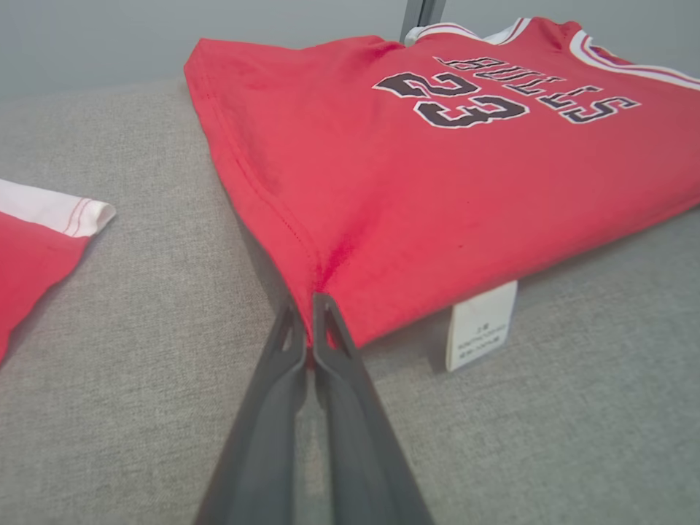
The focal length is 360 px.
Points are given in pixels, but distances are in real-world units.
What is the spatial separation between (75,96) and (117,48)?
281 mm

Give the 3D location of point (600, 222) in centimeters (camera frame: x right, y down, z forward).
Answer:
(11.2, -1.8, 16.8)

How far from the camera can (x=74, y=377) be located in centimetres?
12.5

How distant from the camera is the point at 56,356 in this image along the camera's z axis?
5.07 inches

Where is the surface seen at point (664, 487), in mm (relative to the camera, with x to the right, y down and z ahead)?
(120, 85, 135)

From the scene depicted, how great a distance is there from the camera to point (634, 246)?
0.204 m

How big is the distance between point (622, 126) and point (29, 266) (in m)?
0.329

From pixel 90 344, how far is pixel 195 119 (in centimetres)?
16.6

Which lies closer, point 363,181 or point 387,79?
point 363,181

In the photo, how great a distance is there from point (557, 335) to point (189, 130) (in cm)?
23.8

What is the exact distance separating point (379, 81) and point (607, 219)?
0.171 meters

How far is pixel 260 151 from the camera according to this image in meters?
0.191

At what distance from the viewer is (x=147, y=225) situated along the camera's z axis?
173 mm

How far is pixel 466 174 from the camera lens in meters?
0.185

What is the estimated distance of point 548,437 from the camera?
13.9 centimetres

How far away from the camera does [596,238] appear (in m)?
0.169

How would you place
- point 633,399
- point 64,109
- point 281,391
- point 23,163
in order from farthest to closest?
1. point 64,109
2. point 23,163
3. point 633,399
4. point 281,391

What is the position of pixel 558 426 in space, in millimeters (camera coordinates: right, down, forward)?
(81, 64, 141)

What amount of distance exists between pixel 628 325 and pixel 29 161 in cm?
33.6

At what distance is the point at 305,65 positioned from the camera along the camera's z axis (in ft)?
0.886

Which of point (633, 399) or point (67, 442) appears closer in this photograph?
point (67, 442)

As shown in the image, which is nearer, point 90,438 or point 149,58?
point 90,438

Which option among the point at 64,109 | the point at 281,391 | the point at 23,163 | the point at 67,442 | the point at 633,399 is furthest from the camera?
the point at 64,109
